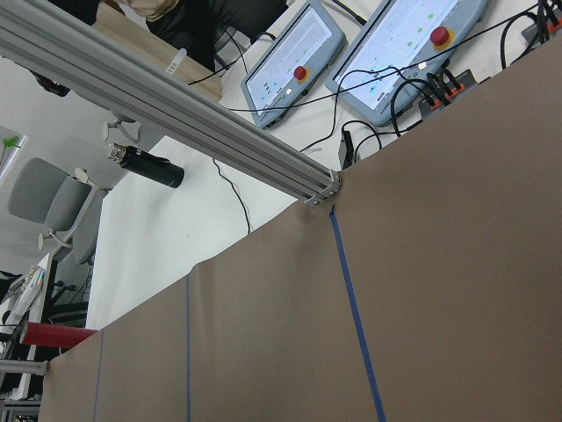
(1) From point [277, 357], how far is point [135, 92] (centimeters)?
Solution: Roughly 43.0cm.
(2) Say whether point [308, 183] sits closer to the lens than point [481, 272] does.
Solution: nope
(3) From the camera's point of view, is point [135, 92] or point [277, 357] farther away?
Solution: Point [277, 357] is further.
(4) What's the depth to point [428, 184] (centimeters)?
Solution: The depth is 53.4cm.
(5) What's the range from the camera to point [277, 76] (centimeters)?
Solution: Close to 101.6cm.
